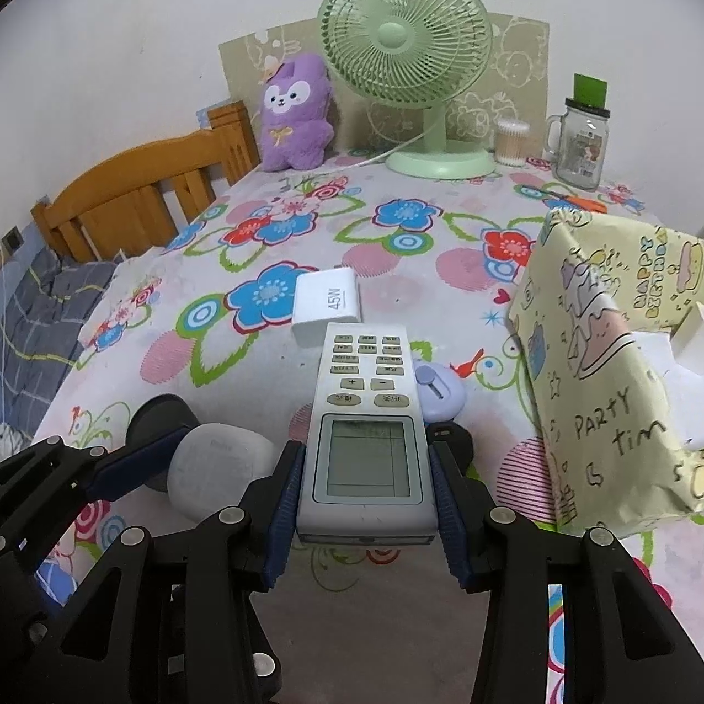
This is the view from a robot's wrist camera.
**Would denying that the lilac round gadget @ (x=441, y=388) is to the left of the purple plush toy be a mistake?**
no

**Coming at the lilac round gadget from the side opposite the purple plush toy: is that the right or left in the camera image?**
right

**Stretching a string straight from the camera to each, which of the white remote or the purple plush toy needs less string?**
the white remote

